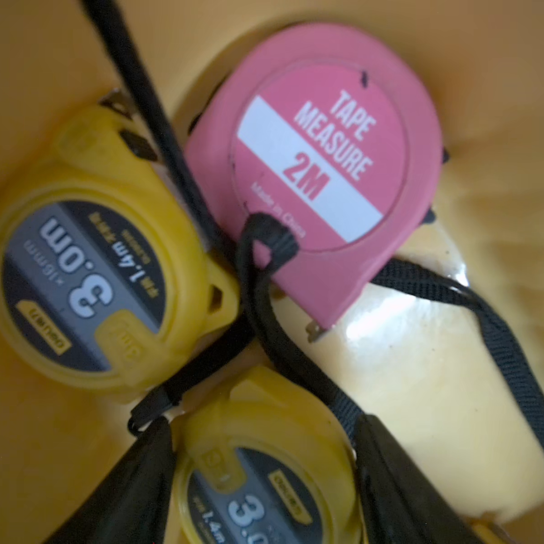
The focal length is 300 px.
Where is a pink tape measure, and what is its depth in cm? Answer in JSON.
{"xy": [315, 144], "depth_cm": 7.1}
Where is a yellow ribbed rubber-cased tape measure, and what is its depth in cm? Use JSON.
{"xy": [106, 288], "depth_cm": 7.2}
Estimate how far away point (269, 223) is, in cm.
7.3
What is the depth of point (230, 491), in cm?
7.8
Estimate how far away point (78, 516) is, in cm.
6.1
